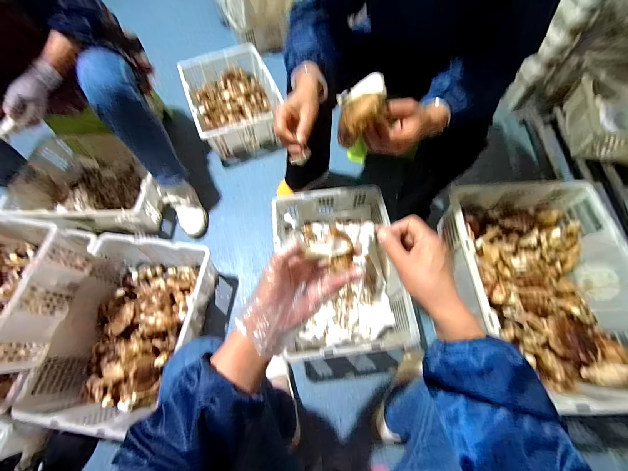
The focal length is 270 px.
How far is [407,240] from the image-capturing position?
0.384m

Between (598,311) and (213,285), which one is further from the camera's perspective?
(213,285)

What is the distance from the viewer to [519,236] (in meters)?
0.711

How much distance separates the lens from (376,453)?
70.9cm

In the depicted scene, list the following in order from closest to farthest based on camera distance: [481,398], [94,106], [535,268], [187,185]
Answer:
[481,398] < [535,268] < [94,106] < [187,185]

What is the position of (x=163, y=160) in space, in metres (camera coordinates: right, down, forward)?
(-0.489, -0.244, 0.874)

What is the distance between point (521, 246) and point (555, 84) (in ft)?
2.821

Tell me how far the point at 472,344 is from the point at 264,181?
95.3 cm

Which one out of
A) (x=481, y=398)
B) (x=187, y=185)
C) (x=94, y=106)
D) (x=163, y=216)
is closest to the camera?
(x=481, y=398)

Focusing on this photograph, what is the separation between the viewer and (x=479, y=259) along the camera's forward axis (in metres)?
0.669

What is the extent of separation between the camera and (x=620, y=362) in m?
0.550

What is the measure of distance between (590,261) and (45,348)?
54.81 inches

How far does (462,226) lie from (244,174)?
84.9 cm

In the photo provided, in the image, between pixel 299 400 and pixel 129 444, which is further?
pixel 299 400

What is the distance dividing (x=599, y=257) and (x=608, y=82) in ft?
2.838

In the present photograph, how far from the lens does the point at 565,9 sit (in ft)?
3.048

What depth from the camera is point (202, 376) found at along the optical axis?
319mm

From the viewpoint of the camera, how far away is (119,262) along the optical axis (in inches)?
35.92

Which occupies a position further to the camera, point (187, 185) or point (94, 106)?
point (187, 185)

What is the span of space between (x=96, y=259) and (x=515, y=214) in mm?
1190

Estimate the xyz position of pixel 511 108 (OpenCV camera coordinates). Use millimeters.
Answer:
(895, -575, 1212)

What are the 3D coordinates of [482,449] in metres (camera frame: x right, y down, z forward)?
(0.176, 0.224, 0.281)

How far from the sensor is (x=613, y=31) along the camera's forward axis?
35.55 inches
